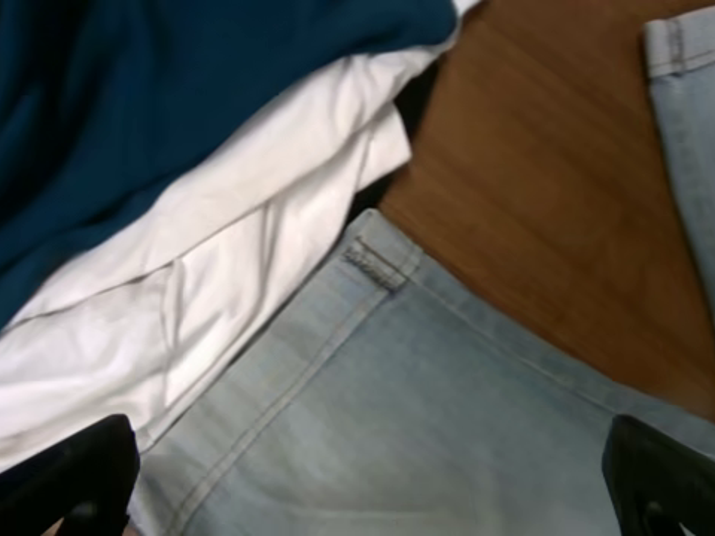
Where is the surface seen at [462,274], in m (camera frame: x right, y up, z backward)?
(0.058, -0.004, -0.267)

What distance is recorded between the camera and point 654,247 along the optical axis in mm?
294

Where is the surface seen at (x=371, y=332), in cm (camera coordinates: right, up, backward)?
(0.8, -3.4, -25.4)

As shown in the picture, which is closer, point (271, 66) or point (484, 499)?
point (271, 66)

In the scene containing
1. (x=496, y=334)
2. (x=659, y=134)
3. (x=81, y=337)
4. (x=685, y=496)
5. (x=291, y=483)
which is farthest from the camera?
(x=659, y=134)

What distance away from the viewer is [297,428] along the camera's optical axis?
243mm

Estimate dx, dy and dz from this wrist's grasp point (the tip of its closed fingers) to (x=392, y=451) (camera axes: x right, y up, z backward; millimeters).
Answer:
(16, -62, -156)

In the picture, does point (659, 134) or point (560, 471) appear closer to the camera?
point (560, 471)

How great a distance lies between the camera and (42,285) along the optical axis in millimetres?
210

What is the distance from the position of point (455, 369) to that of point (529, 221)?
97 millimetres

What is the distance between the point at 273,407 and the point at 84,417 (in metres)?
0.082

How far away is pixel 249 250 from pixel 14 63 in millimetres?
113

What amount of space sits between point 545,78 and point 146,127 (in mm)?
226

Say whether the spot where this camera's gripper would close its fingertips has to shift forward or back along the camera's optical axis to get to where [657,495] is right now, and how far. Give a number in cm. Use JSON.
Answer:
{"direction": "back", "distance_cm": 1.8}

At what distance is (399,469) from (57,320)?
17.6 centimetres

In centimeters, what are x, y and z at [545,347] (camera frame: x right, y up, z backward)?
(10.9, -4.6, -27.4)

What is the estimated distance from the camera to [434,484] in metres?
0.254

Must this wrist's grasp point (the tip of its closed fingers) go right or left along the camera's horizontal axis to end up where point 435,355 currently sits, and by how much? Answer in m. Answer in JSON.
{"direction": "right", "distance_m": 0.040}

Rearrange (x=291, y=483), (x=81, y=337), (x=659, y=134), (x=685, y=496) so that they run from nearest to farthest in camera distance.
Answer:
(x=685, y=496), (x=81, y=337), (x=291, y=483), (x=659, y=134)

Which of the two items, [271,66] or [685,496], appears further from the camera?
[271,66]

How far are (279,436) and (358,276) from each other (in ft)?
0.294

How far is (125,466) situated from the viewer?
93 mm

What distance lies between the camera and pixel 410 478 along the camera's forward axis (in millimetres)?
252

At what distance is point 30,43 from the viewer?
192 millimetres

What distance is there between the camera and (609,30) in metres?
0.301

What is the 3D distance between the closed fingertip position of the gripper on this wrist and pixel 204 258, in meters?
0.147

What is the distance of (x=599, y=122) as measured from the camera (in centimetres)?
29.3
